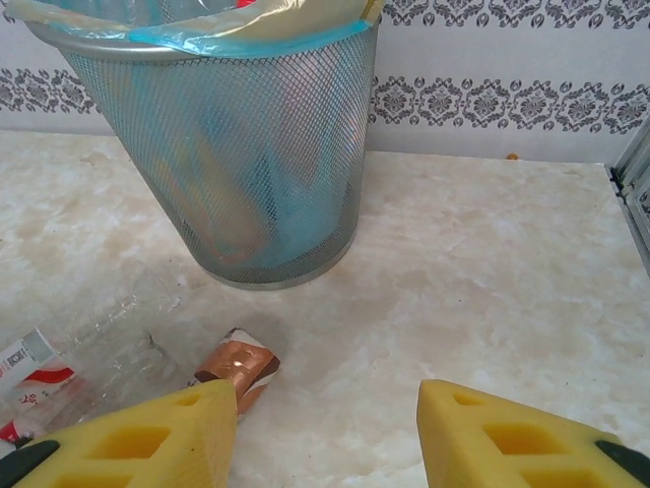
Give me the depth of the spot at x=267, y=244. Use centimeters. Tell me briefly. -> The spot at x=267, y=244 has a depth from the camera of 38.1 cm.
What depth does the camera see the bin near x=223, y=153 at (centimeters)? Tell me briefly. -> The camera sees the bin near x=223, y=153 at a depth of 28.3 cm.
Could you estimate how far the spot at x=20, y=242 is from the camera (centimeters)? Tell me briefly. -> The camera sees the spot at x=20, y=242 at a depth of 50.8 cm.
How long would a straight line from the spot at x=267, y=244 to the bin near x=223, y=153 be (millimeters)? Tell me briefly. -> distance from the spot at x=267, y=244 to the bin near x=223, y=153 is roughly 118 mm
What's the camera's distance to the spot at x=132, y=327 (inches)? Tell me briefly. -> From the viewpoint of this photo, the spot at x=132, y=327 is 16.6 in away.
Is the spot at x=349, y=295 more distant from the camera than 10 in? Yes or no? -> yes
